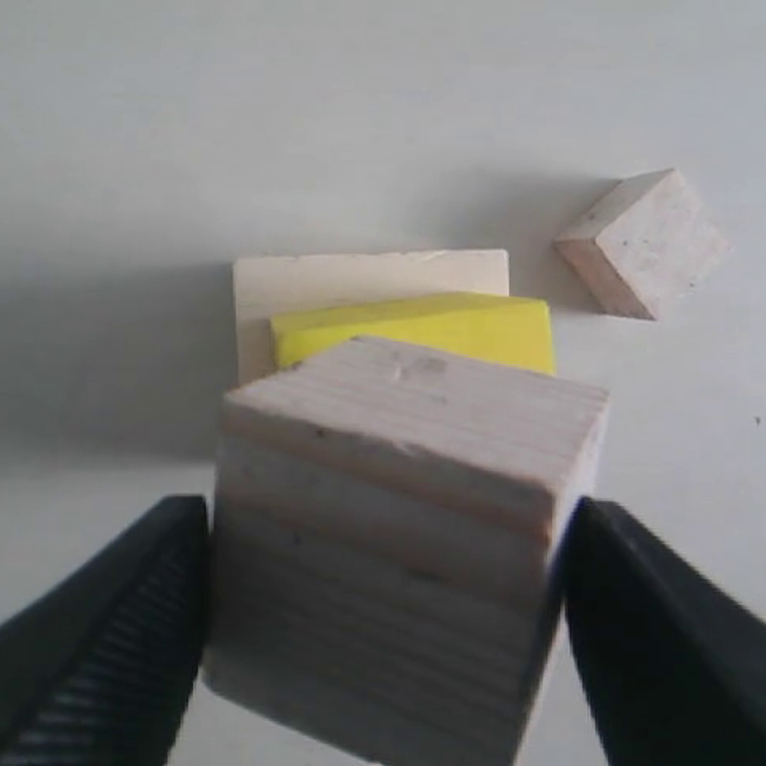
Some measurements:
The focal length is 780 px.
With two side-by-side cameras at this spot, which would have the bigger pixel offset between views: the small cube located at (645, 243) or the yellow cube located at (493, 327)?
Answer: the yellow cube
To bring the yellow cube located at (493, 327) horizontally closer to the small cube located at (645, 243), is moving it rightward in the image the wrong way?
Answer: no
With pixel x growing to the right, is the x of the small cube located at (645, 243) minus the x of the yellow cube located at (493, 327) positive or negative?
Answer: positive
If a lamp at the camera lit two equally pale objects, which would get more light, the yellow cube located at (493, 327) or the small cube located at (645, 243)?
Answer: the yellow cube
